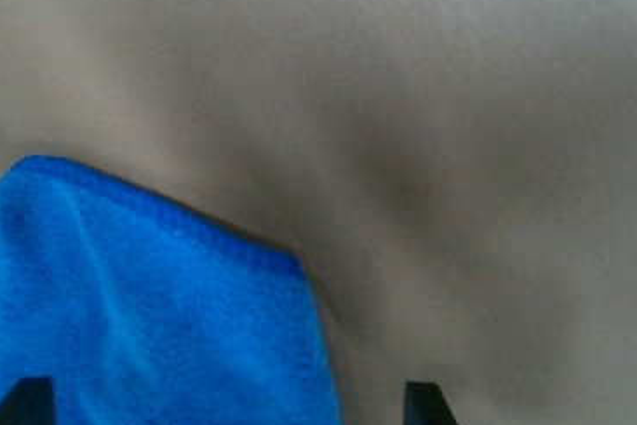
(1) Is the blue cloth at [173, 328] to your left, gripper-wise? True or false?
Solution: true
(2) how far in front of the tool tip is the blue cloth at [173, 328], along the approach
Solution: 0.01 m
